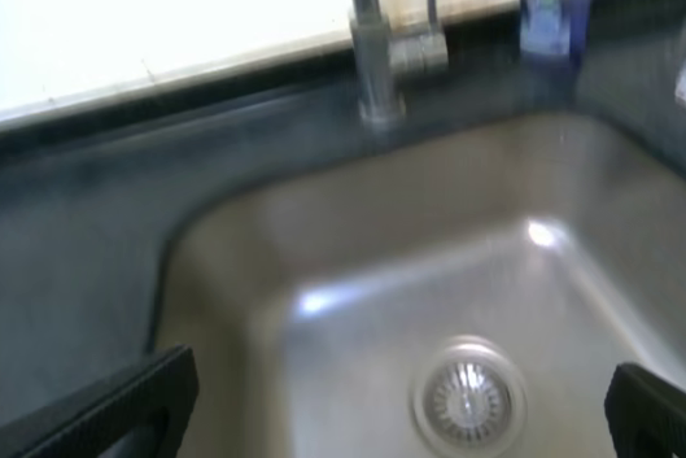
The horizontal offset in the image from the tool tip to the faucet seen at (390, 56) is 1.8 centimetres to the left.
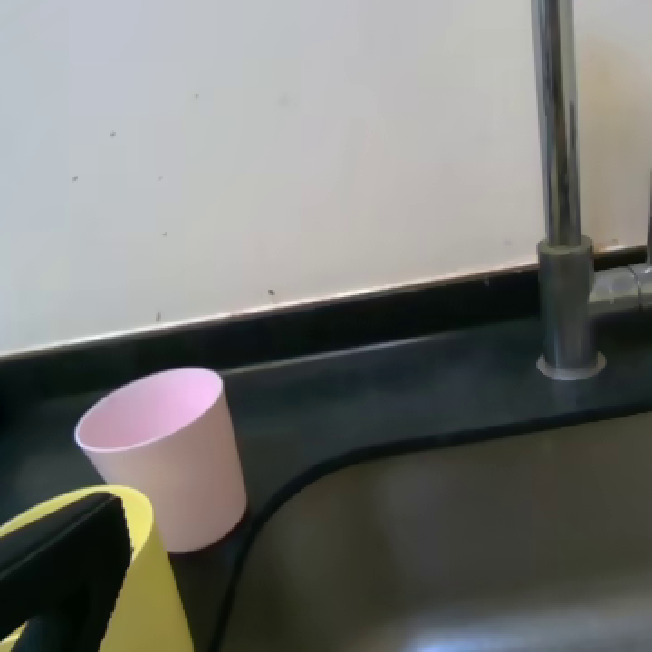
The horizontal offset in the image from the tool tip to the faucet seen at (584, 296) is 11.1 centimetres to the right.
